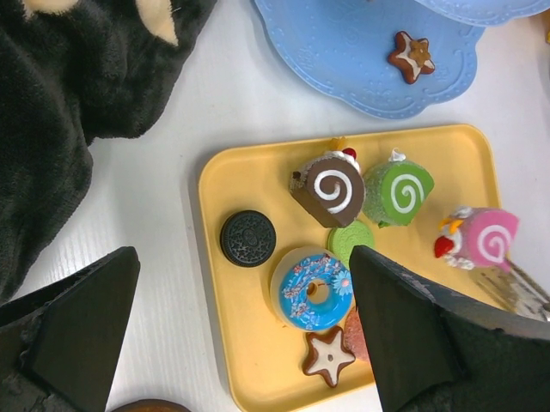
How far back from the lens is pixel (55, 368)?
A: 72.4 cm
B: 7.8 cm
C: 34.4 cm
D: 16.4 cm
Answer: B: 7.8 cm
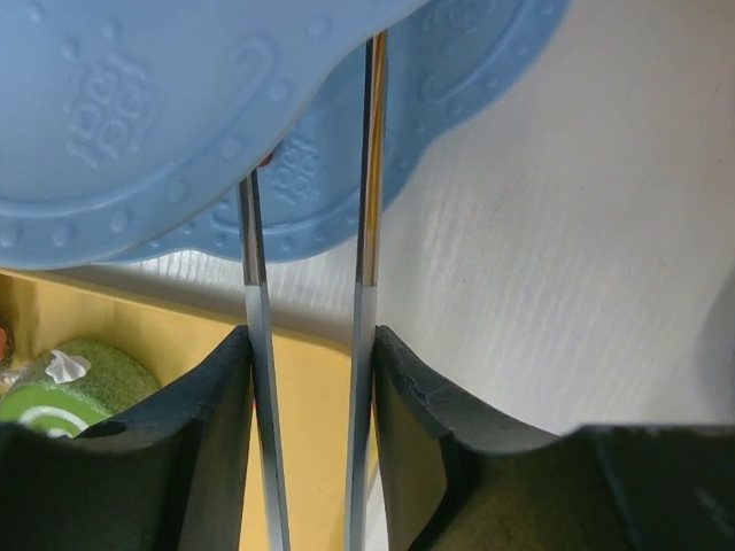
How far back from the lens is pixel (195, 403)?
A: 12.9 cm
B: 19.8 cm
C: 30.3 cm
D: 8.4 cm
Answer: D: 8.4 cm
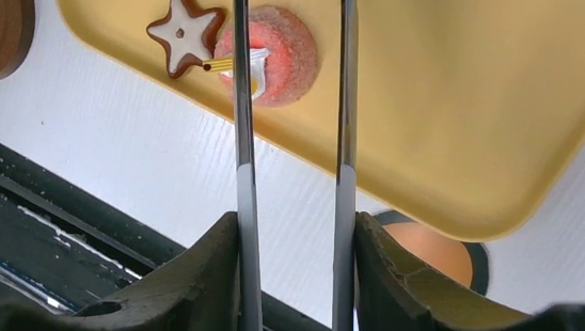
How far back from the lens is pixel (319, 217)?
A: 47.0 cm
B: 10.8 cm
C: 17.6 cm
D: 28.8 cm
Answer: D: 28.8 cm
